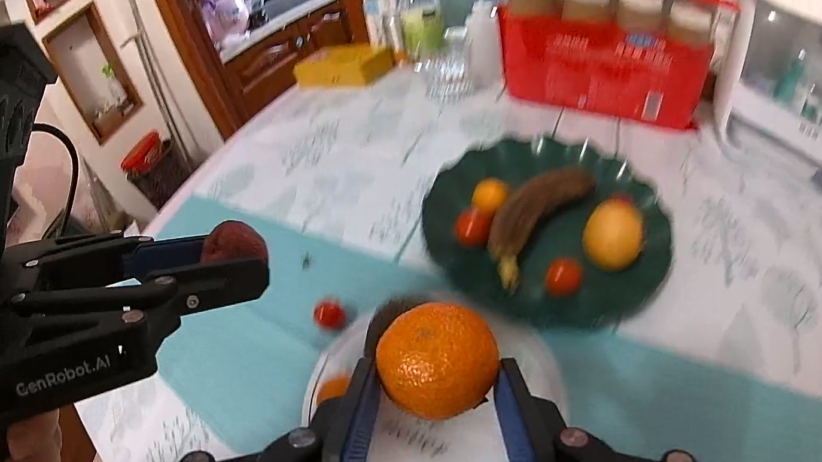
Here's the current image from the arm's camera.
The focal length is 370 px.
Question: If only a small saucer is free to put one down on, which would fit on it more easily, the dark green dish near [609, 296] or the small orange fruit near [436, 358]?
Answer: The small orange fruit.

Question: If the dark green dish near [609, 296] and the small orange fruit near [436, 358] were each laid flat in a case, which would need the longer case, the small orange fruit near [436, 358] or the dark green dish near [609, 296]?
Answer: The dark green dish.

